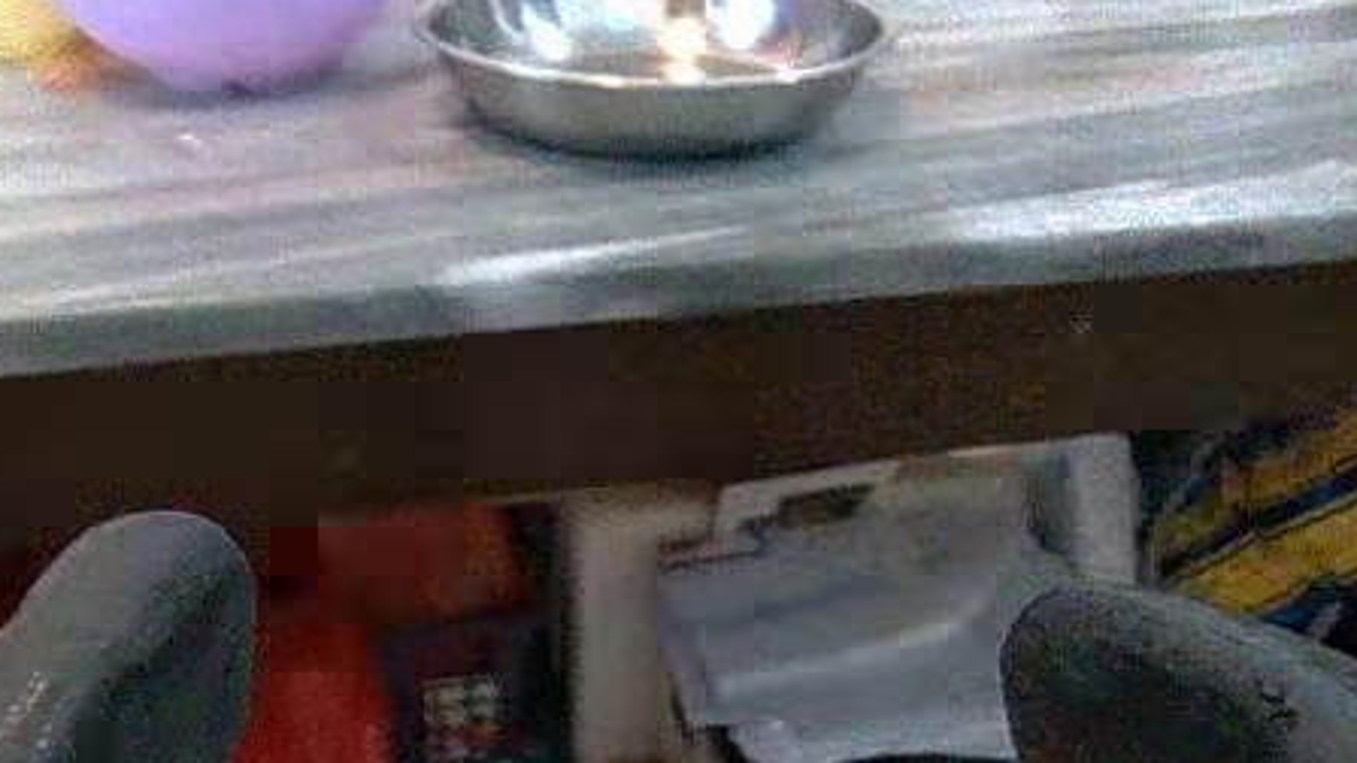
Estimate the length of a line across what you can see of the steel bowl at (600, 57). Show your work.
Real size: about 12.5 cm
Edges: (439, 52), (863, 67)
Size in the image = sqrt((863 - 439)^2 + (67 - 52)^2) = 424 px
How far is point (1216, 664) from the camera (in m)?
0.078
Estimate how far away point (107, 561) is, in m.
0.086
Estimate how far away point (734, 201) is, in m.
0.344
